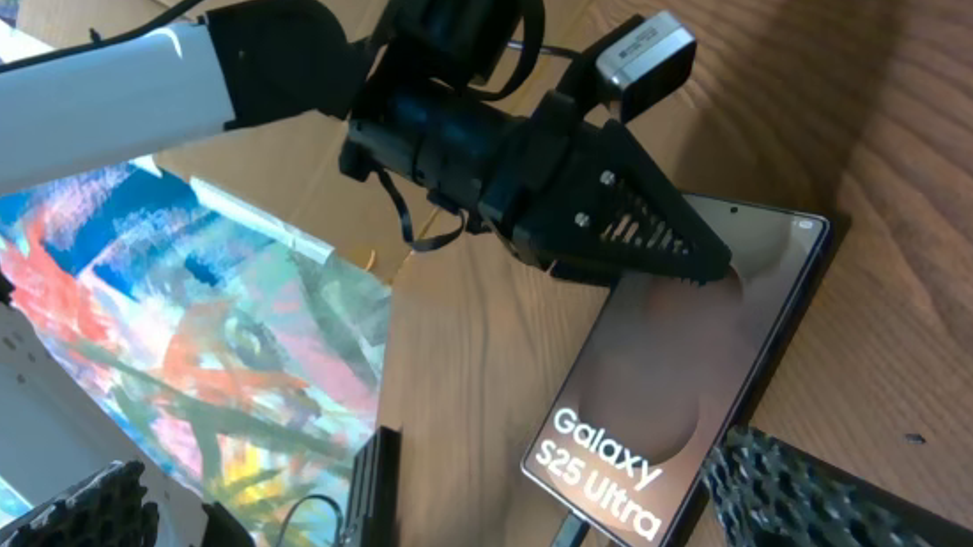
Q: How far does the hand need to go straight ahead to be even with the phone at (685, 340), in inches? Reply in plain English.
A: Only counting the approach direction, the phone at (685, 340) is forward of the fingertip plane by 6.6 in.
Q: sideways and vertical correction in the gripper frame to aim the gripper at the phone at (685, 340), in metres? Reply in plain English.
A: To line the gripper up with the phone at (685, 340) in its own frame, it should move 0.133 m right and 0.069 m down.
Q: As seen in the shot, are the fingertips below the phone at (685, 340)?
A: Yes.
